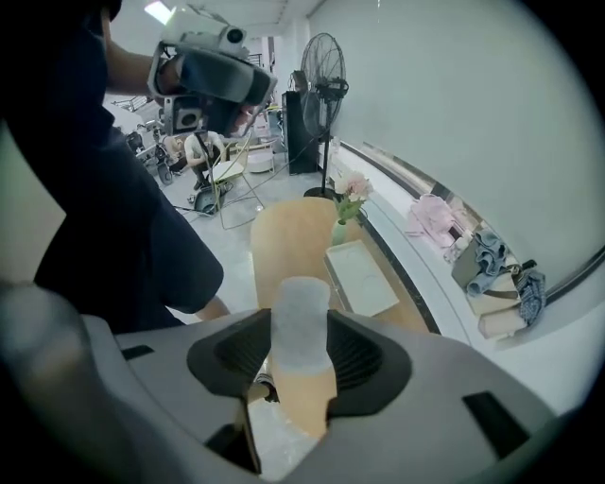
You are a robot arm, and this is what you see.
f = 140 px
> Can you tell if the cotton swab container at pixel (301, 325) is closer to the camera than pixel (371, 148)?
yes
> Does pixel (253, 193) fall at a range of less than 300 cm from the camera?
yes
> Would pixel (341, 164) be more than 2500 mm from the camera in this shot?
no
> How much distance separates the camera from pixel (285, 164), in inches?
86.0 in
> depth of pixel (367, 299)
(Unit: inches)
15.0 in
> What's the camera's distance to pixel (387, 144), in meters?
0.939 m
